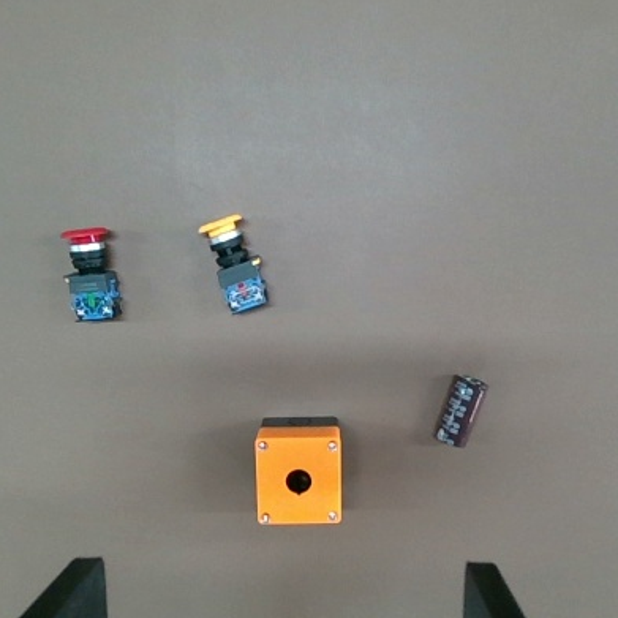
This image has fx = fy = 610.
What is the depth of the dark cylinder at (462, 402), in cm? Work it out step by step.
Actual size ≈ 6.3 cm
Endpoints: (447, 443), (472, 378)
Size in the image = √((472 − 447)² + (443 − 378)²) = 70 px
Distance = focal length × actual size ÷ size in the image = 610 × 6.3 ÷ 70 = 54.9 cm
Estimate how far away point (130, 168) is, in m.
0.527
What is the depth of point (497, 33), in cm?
51.2
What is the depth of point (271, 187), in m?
0.533
